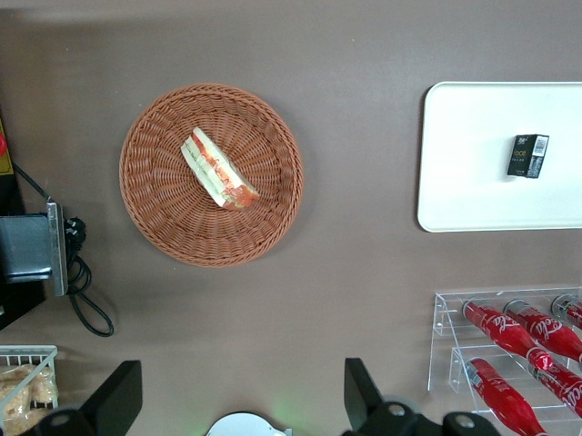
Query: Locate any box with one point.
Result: (527,154)
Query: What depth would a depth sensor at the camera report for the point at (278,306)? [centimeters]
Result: 67.7 centimetres.
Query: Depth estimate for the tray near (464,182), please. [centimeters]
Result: 64.5 centimetres.
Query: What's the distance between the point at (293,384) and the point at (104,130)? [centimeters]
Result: 59.3 centimetres.
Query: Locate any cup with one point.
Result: Not visible.
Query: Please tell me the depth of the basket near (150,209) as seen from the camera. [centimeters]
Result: 59.2 centimetres.
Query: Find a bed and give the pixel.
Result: No bed in view.
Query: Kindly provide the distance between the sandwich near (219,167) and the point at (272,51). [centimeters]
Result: 22.5 centimetres.
